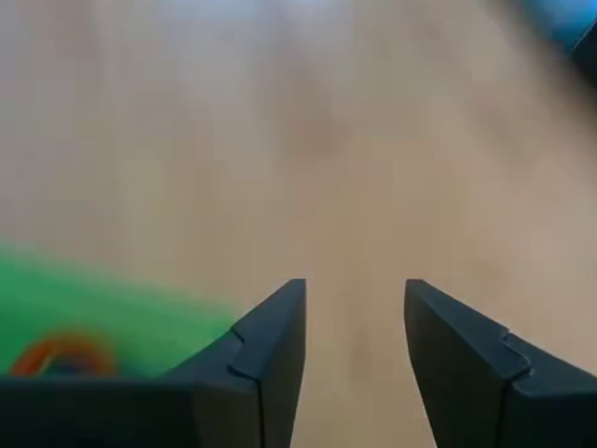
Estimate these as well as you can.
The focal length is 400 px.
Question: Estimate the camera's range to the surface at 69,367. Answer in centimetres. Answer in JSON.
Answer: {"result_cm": 19.3}

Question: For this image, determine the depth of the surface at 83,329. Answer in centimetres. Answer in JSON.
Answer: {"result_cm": 20.2}

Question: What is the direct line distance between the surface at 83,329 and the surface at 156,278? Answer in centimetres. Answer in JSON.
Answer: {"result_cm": 4.1}

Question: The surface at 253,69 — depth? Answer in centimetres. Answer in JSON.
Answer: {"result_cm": 29.7}

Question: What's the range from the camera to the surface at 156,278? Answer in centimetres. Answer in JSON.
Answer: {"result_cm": 21.7}

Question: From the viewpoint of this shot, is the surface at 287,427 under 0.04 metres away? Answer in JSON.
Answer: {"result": false}

